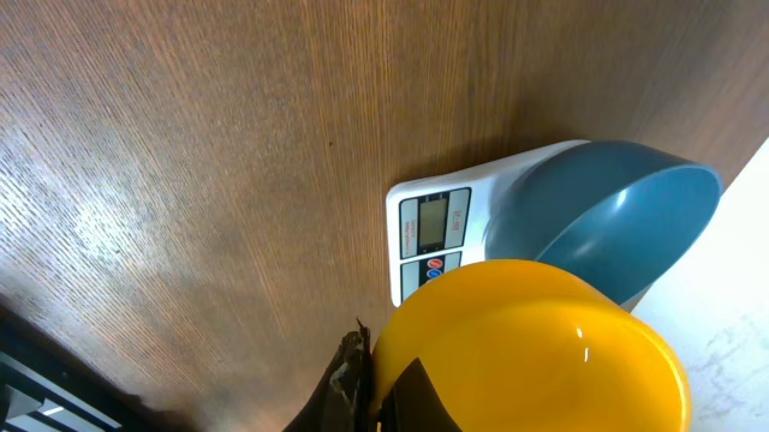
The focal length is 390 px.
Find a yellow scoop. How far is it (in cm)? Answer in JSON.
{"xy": [543, 361], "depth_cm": 10.5}
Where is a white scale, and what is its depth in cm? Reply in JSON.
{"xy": [441, 208], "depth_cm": 29.6}
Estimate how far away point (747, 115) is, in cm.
40.9
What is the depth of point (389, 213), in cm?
29.1
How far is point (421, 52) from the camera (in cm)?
22.7
